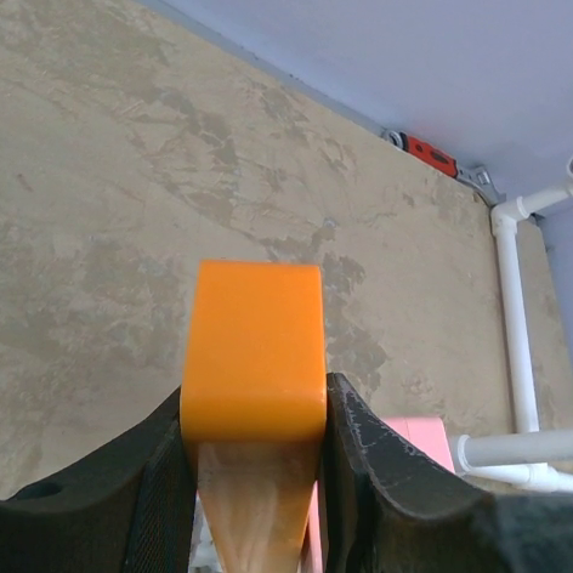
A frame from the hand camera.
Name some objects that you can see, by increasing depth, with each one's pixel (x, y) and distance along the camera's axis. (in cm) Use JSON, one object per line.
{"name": "white pvc pipe", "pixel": [534, 203], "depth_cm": 71.6}
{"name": "white pvc pipe", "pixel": [505, 233], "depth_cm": 73.5}

